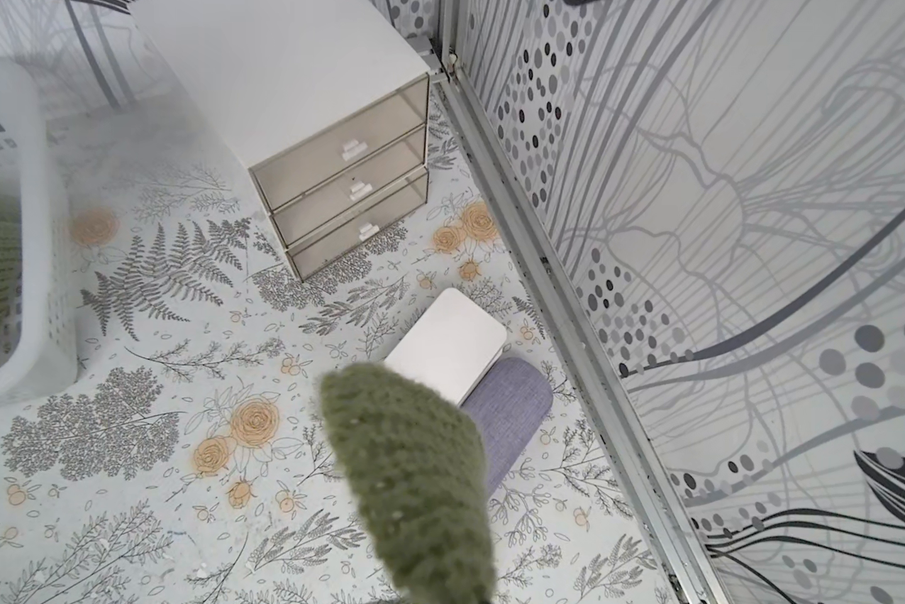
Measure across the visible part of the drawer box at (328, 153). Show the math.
Physical span ≈ 14.7 cm
Opposite edges: (260, 190), (428, 100)
Span in the image = √((428 - 260)² + (190 - 100)²) = 191 px
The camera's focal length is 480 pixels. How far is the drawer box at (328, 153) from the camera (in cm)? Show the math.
Depth = focal length × physical span / span in the image = 480 × 14.7 / 191 = 36.9 cm
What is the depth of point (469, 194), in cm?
50.1
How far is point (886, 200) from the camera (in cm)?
22.7
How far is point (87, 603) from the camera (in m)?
0.353
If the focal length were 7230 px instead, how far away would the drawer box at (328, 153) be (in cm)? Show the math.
Depth = focal length × physical span / span in the image = 7230 × 14.7 / 191 = 556.4 cm
